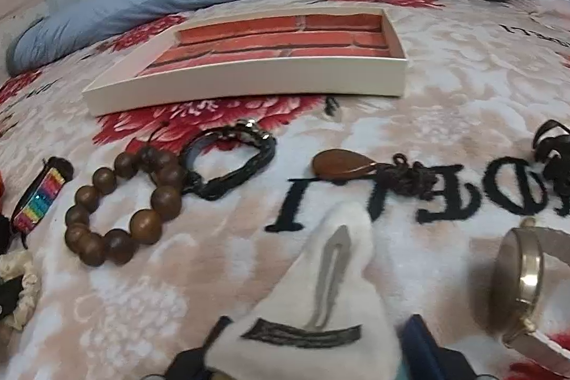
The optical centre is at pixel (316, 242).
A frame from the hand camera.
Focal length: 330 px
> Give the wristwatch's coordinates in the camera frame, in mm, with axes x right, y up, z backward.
(114, -31, -116)
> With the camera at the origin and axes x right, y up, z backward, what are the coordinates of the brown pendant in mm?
(15, 42, -189)
